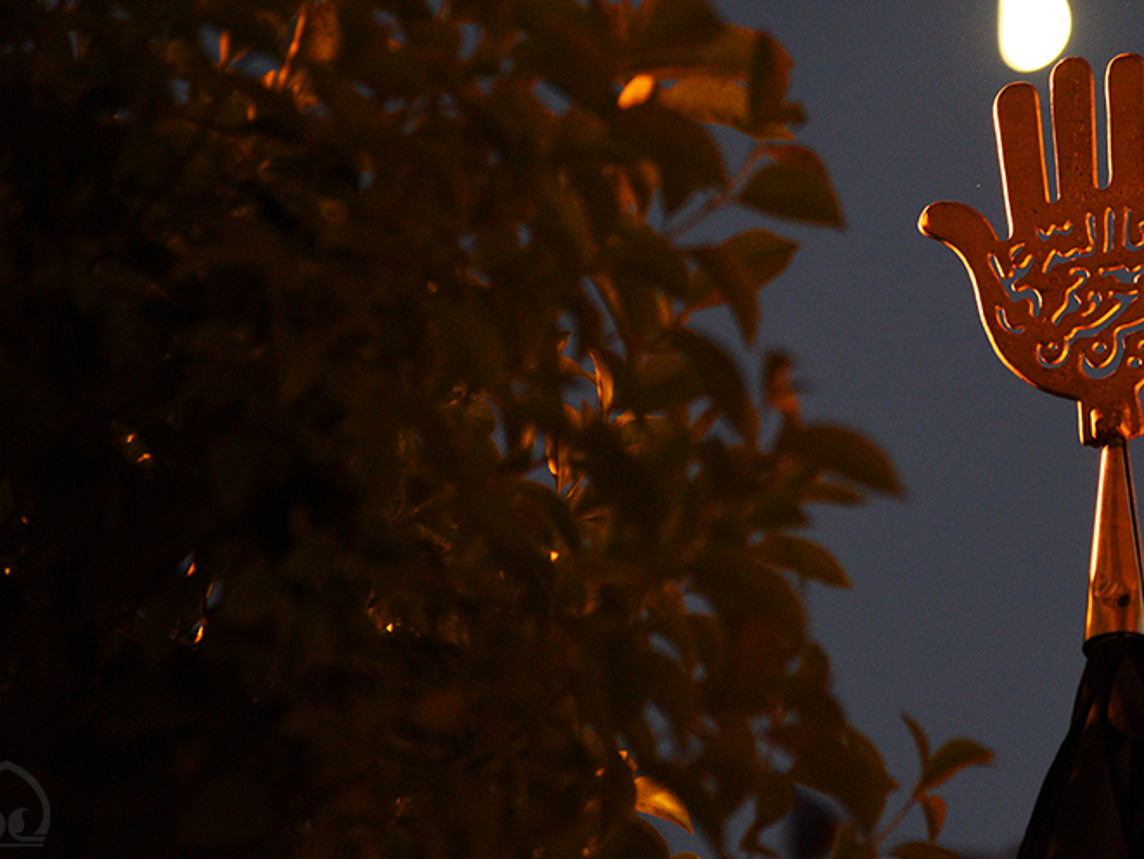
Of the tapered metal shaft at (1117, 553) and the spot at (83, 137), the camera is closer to the spot at (83, 137).
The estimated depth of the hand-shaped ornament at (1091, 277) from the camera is 106.9 centimetres.
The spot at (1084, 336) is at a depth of 105.7 centimetres.
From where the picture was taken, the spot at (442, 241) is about 59.8 centimetres away.
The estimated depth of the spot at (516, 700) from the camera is 61.8 centimetres.
